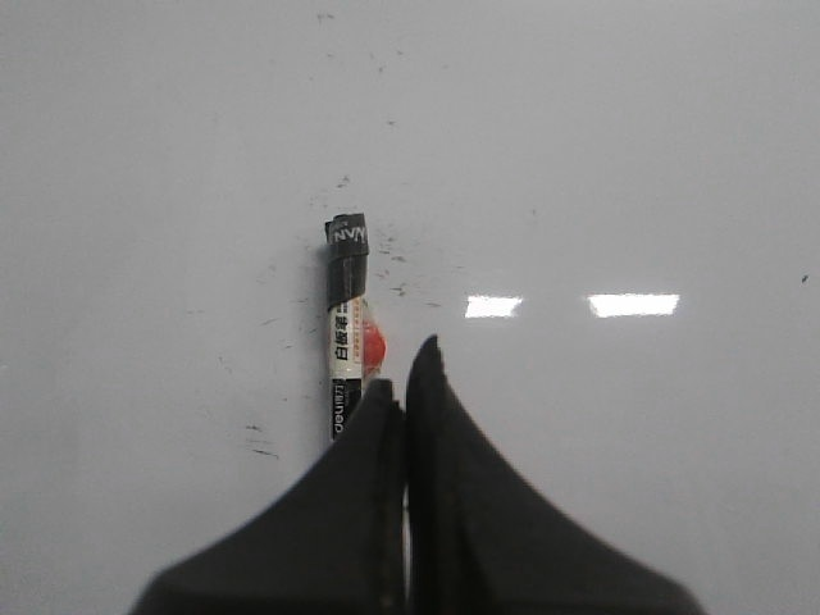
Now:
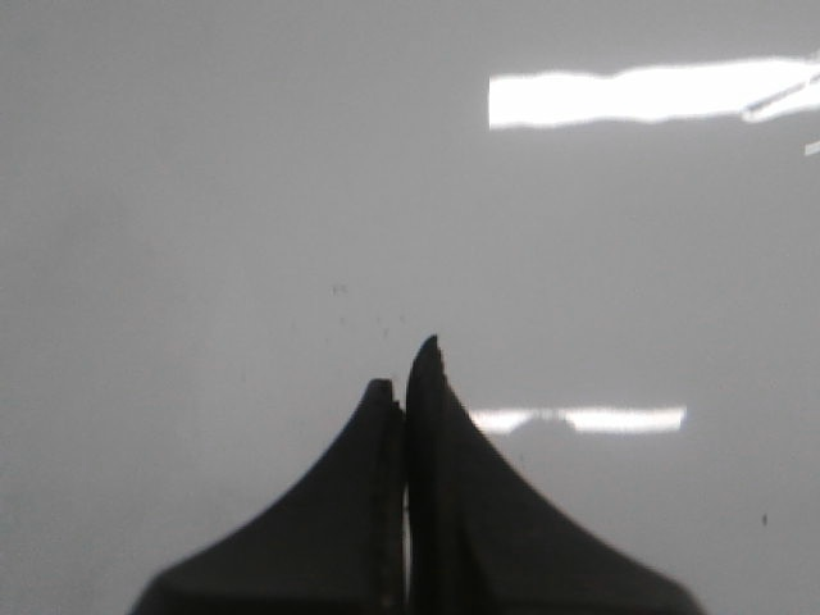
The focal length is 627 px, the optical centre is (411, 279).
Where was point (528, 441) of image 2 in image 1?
[547, 198]
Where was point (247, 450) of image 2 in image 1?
[229, 203]
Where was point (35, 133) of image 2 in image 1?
out of view
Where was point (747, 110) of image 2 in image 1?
out of view
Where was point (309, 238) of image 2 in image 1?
out of view
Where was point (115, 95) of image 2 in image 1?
out of view
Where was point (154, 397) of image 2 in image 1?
[119, 143]
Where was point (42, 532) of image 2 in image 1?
[2, 287]
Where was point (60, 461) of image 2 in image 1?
[17, 212]
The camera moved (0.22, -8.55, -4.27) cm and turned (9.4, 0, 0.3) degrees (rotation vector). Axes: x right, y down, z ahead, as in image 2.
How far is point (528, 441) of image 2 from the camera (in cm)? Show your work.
Same point in image 1: (547, 198)
Lens distortion: small
Without the rotation = (547, 198) rotated by (-9.4, 0, -0.3) degrees = (546, 301)
Disparity in y = 301 − 441 = -140 px
Pixels from centre = 301 − 279 = 22 px
Depth = (focal length × move down − pixels from centre × move ahead) / disparity = (627 × (-8.55) − 22 × (-4.27)) / (-140) = (-5360.85 − (-93.94)) / (-140) = -5266.91 / (-140) = 37.6 cm
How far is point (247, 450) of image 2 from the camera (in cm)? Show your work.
Same point in image 1: (229, 203)
Lens distortion: small
Without the rotation = (229, 203) rotated by (-9.4, 0, -0.3) degrees = (230, 307)
Disparity in y = 307 − 450 = -143 px
Pixels from centre = 307 − 279 = 28 px
Depth = (focal length × move down − pixels from centre × move ahead) / disparity = (627 × (-8.55) − 28 × (-4.27)) / (-143) = (-5360.85 − (-119.56)) / (-143) = -5241.29 / (-143) = 36.7 cm
